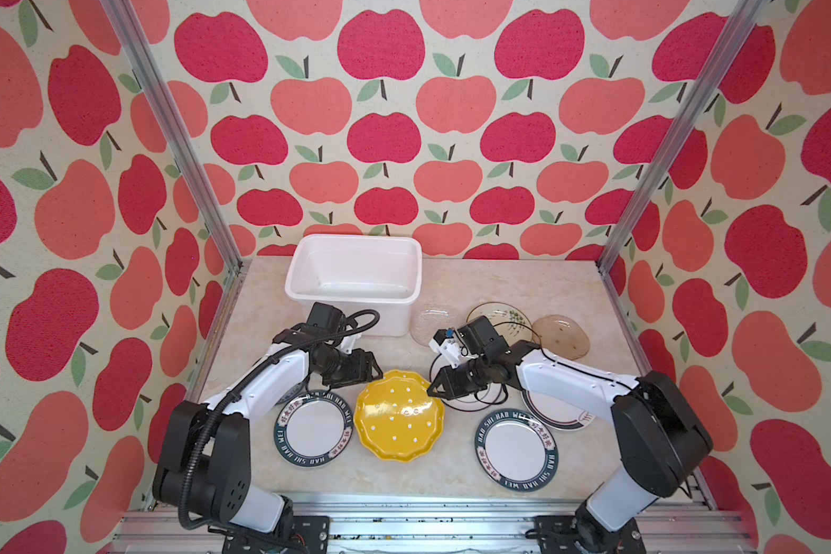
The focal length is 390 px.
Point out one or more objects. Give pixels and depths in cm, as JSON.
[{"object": "white plate lettered dark rim", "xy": [515, 447], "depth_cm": 86.0}]
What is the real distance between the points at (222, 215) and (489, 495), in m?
1.016
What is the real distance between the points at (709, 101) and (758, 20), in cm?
14.9
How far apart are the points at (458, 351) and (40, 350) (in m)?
0.714
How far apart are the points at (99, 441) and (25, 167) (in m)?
0.475
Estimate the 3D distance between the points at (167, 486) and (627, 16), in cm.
111.7
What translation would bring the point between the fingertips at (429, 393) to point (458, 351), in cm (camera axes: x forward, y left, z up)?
-4.9, -5.7, 10.1
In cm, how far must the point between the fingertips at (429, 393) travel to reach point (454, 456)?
14.8
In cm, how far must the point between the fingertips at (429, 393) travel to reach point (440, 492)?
20.4
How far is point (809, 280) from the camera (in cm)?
63.6
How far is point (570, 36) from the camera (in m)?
0.815
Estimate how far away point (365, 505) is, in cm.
81.8
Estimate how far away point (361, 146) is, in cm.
98.9
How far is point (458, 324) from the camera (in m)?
1.075
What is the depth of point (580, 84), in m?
0.881
